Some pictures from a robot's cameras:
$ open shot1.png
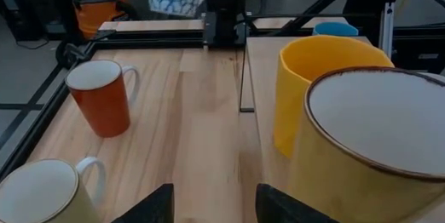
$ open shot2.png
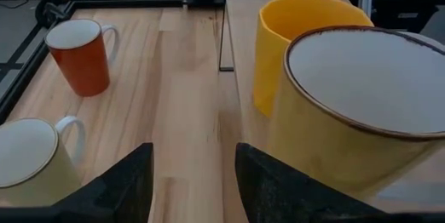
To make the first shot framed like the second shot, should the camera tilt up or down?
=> down
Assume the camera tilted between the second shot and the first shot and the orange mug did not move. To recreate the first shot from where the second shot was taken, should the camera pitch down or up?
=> up
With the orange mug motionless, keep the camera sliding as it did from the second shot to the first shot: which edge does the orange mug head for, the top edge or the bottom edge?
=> the bottom edge
